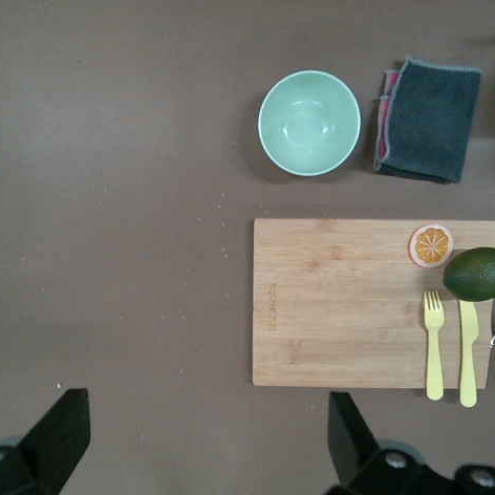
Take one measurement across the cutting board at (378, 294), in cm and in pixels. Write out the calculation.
Physical size ~ 23.7 cm
Opposite edges: (377, 387), (379, 219)
Size in pixels = sqrt((379 - 377)**2 + (387 - 219)**2) = 168 px
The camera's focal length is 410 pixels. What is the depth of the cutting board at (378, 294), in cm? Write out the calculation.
Depth = focal length * physical size / size in pixels = 410 * 23.7 / 168 = 57.8 cm
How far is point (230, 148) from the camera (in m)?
0.537
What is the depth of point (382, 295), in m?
0.547
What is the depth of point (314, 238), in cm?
53.8
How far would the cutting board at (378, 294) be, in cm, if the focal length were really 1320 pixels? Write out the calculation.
Depth = focal length * physical size / size in pixels = 1320 * 23.7 / 168 = 186.2 cm
